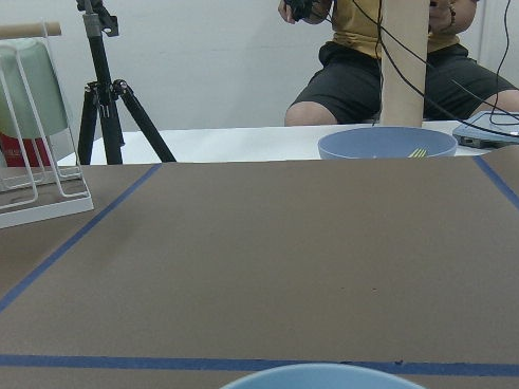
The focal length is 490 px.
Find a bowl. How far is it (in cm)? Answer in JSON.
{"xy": [365, 142], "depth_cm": 78.4}
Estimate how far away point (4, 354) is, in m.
0.295
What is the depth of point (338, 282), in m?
0.349
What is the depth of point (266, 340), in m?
0.293
